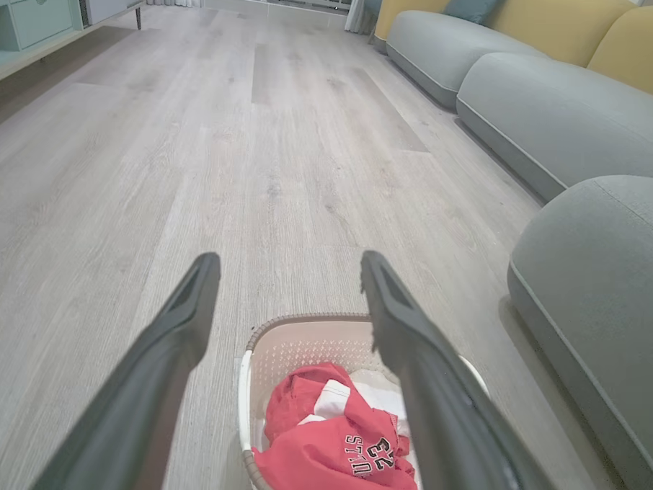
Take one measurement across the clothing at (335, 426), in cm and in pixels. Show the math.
Actual size ≈ 17.5 cm
Edge pixels: (265, 426), (396, 426)
Size in pixels = 396 - 265 = 131 px
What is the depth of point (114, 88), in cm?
152.9
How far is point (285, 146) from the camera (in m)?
1.310
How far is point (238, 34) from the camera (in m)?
2.759
